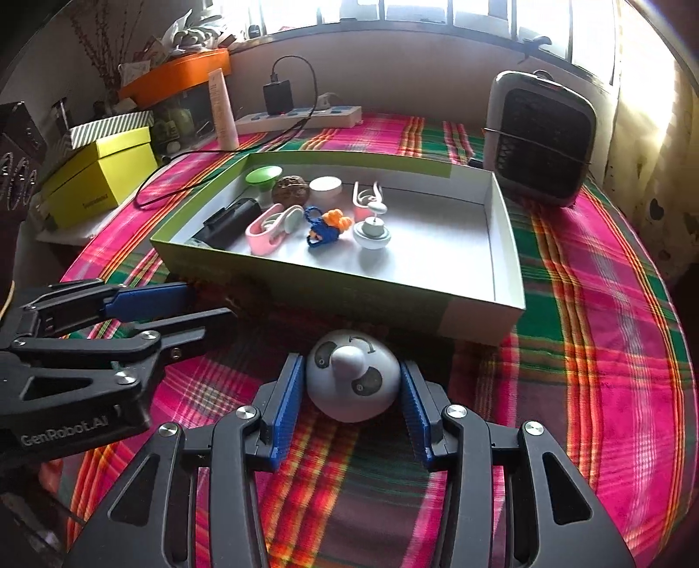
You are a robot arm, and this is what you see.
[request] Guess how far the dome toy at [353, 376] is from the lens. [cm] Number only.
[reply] 10.5
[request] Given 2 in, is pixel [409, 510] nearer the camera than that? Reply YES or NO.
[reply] NO
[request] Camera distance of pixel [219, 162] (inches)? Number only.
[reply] 13.1
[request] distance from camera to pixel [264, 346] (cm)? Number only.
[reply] 14.1
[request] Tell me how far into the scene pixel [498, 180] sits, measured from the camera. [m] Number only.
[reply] 0.230
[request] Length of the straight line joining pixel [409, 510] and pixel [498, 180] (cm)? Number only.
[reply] 28.6
